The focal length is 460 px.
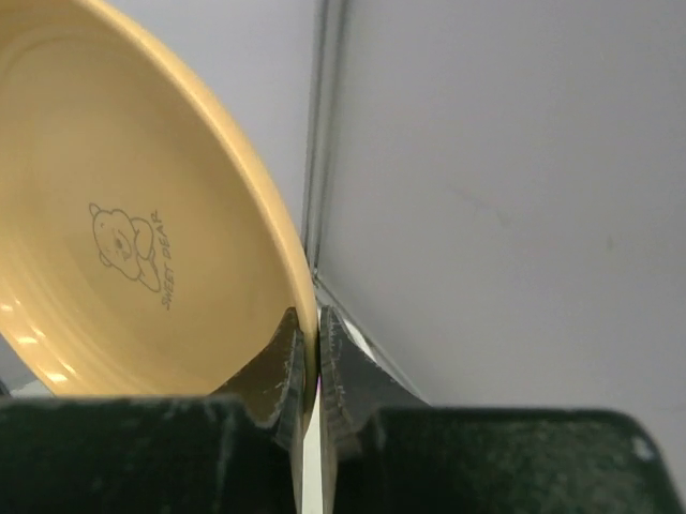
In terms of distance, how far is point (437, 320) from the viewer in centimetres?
59.2

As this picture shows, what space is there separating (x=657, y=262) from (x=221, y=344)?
13.19 inches

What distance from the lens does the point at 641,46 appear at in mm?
321

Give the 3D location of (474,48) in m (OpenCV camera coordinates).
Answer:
(0.116, -0.185, 0.418)

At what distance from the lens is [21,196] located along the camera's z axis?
187 mm

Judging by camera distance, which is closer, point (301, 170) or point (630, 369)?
point (630, 369)

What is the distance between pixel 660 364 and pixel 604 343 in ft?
0.147

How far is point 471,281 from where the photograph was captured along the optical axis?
52.3 cm

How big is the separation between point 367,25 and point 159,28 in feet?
0.711

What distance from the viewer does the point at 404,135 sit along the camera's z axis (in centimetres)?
52.4

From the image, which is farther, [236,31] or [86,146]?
[236,31]

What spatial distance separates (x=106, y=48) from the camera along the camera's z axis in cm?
13.2

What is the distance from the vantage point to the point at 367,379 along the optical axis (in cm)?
8.7

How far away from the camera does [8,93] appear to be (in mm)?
159

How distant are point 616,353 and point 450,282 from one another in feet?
0.618

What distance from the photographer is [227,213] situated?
0.145 metres

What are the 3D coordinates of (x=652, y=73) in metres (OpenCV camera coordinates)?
(0.207, -0.123, 0.321)

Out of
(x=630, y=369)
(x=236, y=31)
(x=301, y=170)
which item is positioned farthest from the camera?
(x=301, y=170)

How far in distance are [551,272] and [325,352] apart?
385 mm

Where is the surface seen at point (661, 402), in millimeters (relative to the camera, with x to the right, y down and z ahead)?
(261, 119, 389)

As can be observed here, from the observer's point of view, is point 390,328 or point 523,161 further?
point 390,328

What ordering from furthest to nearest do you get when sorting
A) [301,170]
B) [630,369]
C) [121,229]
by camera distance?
[301,170], [630,369], [121,229]

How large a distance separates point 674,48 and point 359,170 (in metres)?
0.363
